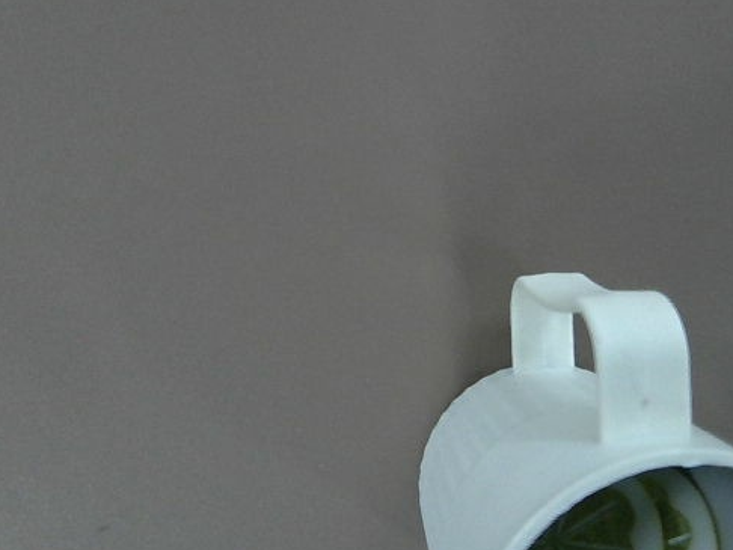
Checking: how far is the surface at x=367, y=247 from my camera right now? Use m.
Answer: 0.213m
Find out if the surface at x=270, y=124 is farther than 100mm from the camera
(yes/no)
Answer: yes
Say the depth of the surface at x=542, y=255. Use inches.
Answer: 8.4in
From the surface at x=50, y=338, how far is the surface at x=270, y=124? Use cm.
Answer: 9.1cm
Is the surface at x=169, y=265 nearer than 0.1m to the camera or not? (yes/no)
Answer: no
